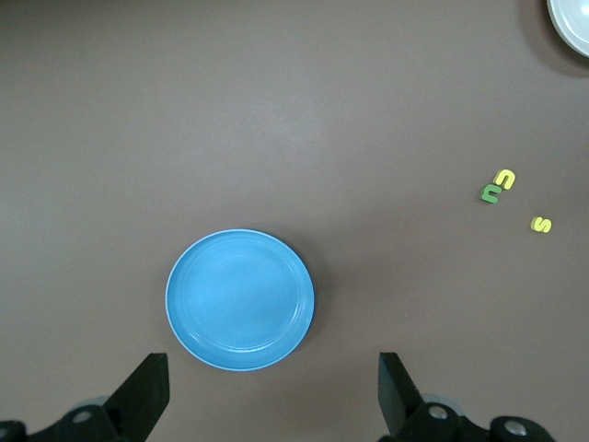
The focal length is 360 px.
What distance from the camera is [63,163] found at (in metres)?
0.467

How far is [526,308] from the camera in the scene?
20.46 inches

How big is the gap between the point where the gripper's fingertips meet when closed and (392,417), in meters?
0.058

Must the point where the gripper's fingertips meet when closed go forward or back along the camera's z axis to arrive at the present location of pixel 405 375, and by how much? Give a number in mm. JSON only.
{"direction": "back", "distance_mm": 36}

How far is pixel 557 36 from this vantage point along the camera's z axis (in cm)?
47.2

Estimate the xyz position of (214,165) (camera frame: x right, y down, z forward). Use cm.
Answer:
(-11.0, -8.0, 47.5)

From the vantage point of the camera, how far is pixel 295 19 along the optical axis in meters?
0.456

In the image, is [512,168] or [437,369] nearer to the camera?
[512,168]

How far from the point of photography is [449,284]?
51.0 centimetres

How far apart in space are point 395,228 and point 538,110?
25.3 centimetres

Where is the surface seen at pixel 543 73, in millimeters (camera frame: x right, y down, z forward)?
(332, -205, 477)

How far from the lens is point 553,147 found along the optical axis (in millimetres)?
491

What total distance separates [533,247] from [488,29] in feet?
1.005

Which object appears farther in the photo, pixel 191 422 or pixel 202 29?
pixel 191 422

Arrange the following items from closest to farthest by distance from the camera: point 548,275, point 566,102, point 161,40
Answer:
point 161,40, point 566,102, point 548,275

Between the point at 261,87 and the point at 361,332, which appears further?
the point at 361,332

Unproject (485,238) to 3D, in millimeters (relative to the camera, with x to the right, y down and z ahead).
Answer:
(267, 20, 504)

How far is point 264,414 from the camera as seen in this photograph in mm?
524

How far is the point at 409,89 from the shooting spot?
1.550 feet

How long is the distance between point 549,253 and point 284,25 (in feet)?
1.597

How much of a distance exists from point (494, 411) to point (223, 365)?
0.415 meters

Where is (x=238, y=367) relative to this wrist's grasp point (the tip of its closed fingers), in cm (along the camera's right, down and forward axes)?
(-7.0, 13.4, 32.6)

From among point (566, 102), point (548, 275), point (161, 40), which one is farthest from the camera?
point (548, 275)

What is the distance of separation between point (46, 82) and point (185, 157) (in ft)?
0.648

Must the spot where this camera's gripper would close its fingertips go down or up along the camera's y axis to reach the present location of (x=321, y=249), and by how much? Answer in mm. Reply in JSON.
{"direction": "up", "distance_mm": 29}

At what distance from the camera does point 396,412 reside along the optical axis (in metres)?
0.121

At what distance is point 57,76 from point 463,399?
0.723 m
